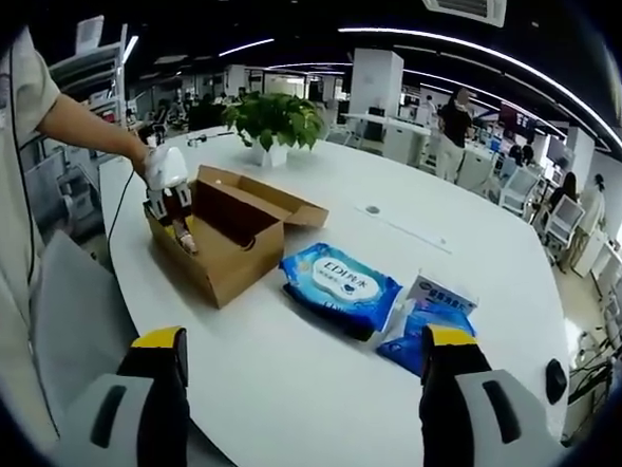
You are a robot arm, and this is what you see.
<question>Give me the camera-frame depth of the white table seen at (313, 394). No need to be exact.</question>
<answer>about 222mm</answer>
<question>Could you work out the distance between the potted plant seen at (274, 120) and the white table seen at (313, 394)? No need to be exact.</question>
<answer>about 751mm</answer>
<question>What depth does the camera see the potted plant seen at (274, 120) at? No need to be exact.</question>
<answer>about 681mm</answer>
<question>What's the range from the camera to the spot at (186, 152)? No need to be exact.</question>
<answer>about 1010mm</answer>
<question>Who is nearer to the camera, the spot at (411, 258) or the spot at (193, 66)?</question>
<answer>the spot at (411, 258)</answer>
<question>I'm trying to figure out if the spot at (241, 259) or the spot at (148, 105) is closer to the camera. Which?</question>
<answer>the spot at (241, 259)</answer>
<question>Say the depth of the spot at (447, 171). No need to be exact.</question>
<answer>about 2313mm</answer>
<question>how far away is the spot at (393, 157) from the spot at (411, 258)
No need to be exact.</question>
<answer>about 2970mm</answer>
